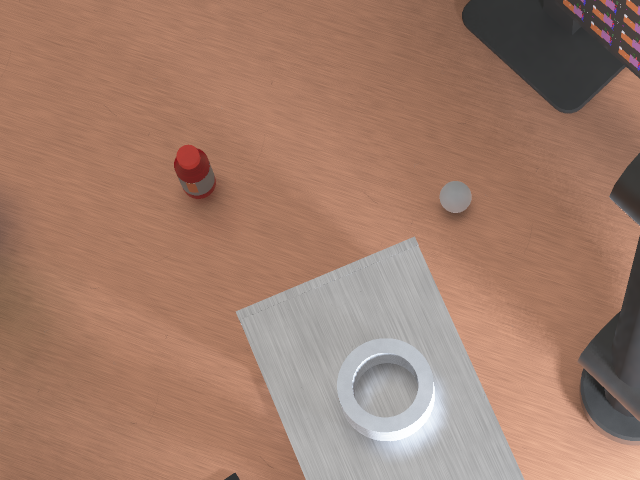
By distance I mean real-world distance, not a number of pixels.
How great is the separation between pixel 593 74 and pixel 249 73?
474 millimetres

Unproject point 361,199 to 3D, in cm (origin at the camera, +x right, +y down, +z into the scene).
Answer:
(5.6, -5.5, 269.2)

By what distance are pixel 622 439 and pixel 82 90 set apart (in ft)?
2.911

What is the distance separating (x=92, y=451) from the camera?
2.614 meters

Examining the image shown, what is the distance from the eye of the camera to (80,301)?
2.679 m

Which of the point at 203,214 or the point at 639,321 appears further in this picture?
the point at 203,214

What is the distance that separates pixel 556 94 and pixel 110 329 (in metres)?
0.683

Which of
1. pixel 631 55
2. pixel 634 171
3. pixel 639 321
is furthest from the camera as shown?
pixel 631 55

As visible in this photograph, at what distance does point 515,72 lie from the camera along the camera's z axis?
2727mm

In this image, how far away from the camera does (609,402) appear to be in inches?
100.13

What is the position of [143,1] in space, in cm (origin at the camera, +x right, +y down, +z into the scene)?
(-25.0, -33.7, 280.9)

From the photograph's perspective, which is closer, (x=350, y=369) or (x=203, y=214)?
(x=350, y=369)

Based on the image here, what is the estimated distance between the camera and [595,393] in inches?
100.33

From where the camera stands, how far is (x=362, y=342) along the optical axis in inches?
92.12

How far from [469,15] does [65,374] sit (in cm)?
74.1

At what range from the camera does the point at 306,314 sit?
235.6cm

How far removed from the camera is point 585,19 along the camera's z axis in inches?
102.81
